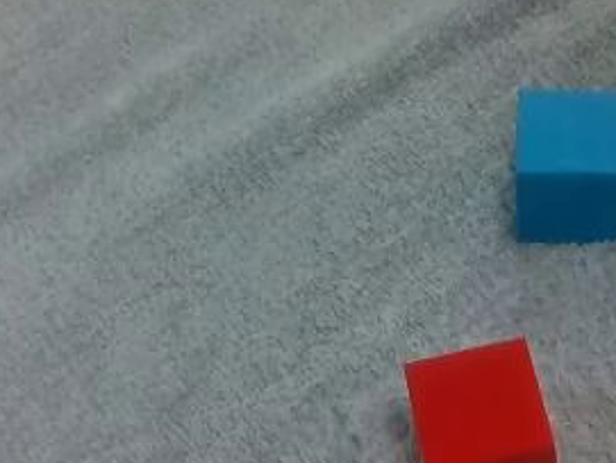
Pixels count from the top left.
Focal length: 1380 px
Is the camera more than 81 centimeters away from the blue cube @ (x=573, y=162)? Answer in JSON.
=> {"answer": false}
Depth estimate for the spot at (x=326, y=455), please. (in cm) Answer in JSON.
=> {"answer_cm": 43.1}
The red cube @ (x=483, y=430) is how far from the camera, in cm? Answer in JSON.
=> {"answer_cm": 38.9}
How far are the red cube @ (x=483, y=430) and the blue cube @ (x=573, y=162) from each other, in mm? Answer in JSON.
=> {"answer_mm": 100}
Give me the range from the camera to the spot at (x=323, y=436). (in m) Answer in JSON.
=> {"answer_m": 0.435}
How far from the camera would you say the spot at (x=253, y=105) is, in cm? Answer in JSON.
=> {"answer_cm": 51.8}
